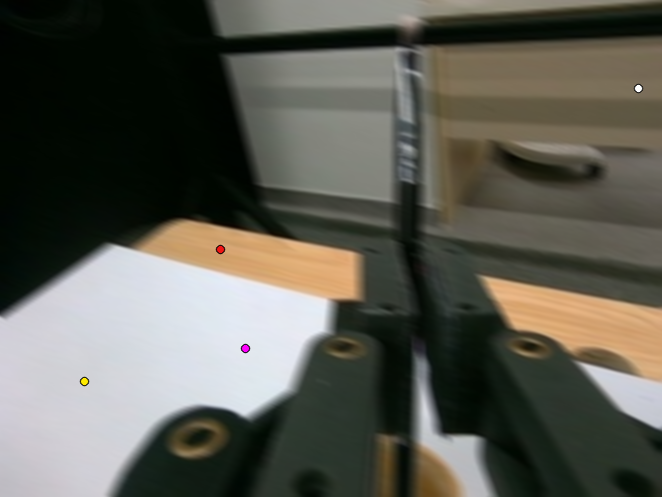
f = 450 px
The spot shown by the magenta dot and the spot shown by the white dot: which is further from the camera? The spot shown by the white dot.
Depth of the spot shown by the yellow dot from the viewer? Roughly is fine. About 39cm.
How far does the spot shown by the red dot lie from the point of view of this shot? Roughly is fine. About 56cm.
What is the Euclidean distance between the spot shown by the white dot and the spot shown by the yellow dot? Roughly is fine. About 130cm.
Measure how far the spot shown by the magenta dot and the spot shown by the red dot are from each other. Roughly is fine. About 20cm.
